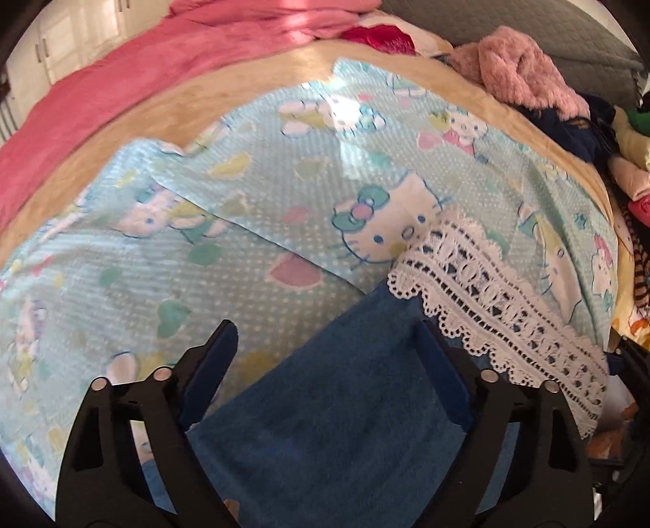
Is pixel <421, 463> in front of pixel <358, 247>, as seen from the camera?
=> yes
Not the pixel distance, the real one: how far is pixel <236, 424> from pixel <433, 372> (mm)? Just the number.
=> 91
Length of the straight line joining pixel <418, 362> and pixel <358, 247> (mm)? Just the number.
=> 81
